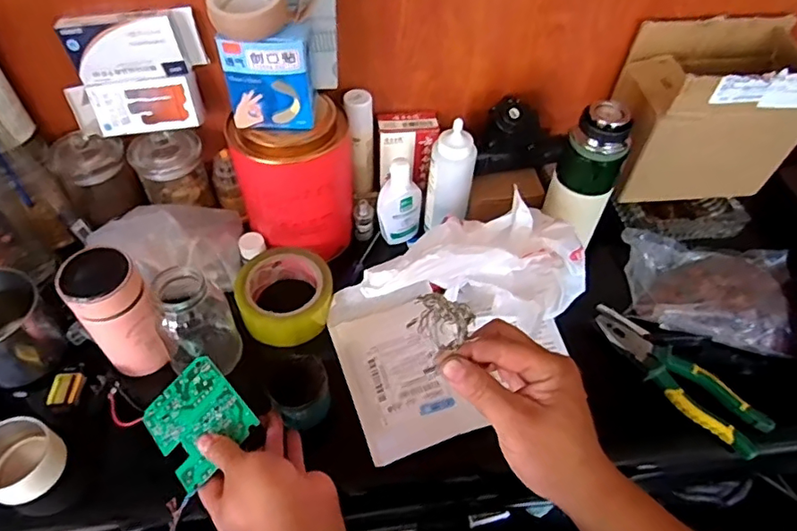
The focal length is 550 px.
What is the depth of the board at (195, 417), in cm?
49.7
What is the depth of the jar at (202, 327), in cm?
54.3
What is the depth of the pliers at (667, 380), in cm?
58.7
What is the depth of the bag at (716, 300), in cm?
63.8
